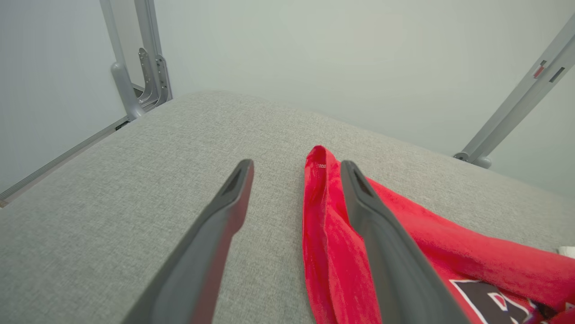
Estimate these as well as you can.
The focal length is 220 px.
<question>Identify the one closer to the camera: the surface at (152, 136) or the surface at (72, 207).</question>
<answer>surface at (72, 207)</answer>
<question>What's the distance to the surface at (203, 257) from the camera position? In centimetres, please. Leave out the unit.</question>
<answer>6.3</answer>
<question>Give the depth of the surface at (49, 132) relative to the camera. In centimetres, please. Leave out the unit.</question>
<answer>48.7</answer>
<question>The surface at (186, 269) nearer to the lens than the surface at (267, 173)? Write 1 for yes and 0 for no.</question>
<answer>1</answer>
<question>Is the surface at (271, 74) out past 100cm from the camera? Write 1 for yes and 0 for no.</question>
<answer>0</answer>
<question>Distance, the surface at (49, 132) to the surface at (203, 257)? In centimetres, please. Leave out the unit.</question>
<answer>68.9</answer>
